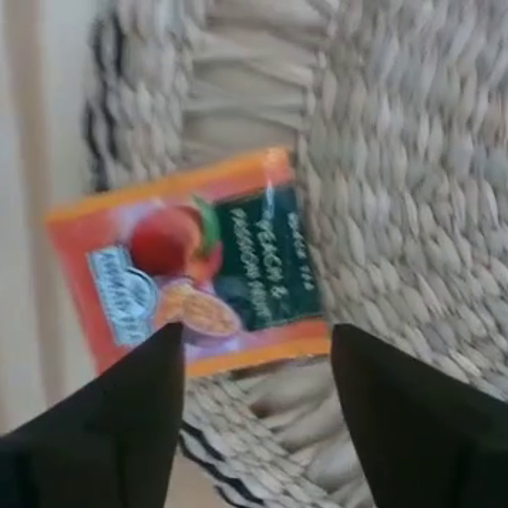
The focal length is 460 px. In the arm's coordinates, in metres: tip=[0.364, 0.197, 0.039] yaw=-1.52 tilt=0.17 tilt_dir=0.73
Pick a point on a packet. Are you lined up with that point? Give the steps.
Packet: pixel (182, 248)
Spot straight below the gripper: (262, 295)
Error right in the image ≈ -0.024 m
Error up in the image ≈ 0.014 m
Image right, in the arm's axes = (cos(yaw), sin(yaw)) = (cos(-1.52), sin(-1.52)) = (0.051, -0.999)
Image up, in the arm's axes = (-sin(yaw), cos(yaw)) = (0.999, 0.051)
Move = error right × image right + error up × image up = -0.024 × (0.051, -0.999) + 0.014 × (0.999, 0.051) = (0.013, 0.025) m
Target = tip + move = (0.364, 0.197) + (0.013, 0.025) = (0.377, 0.222) m
Length of the move = √(0.013² + 0.025²) = 0.028 m
Lined up (within 0.02 m)? 0.028 ≥ 0.02, so no
